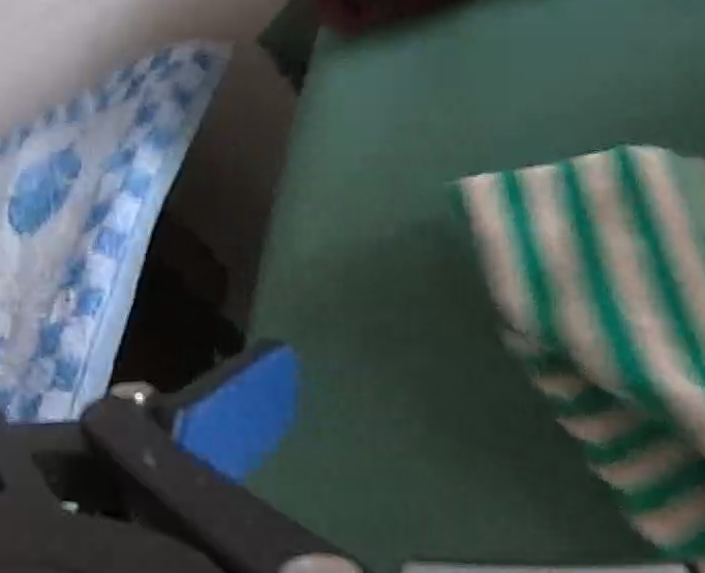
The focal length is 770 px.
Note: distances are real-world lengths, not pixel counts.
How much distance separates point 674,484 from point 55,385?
0.303m

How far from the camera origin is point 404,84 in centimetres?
35.6

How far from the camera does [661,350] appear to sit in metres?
0.194

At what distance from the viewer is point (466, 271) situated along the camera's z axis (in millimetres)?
268

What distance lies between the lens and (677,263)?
20.9 centimetres

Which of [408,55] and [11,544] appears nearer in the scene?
[11,544]

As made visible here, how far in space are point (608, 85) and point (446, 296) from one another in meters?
0.112

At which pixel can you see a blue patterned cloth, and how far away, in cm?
(41, 221), 48.7 cm

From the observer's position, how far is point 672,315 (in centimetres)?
20.0

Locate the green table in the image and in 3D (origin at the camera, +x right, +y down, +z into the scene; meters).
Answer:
(631, 56), at (0.115, -0.095, 0.293)

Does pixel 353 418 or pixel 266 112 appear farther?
pixel 266 112

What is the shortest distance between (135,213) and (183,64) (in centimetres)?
14.6

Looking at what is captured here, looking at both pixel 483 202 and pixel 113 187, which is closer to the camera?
pixel 483 202

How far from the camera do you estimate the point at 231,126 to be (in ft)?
2.259

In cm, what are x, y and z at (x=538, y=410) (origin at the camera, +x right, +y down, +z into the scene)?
(5.3, 3.7, 22.1)

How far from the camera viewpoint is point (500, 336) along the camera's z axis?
0.243m

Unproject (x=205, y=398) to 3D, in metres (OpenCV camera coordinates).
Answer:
(-0.022, 0.017, 0.110)

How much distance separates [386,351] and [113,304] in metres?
0.203

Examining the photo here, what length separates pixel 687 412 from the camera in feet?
0.585
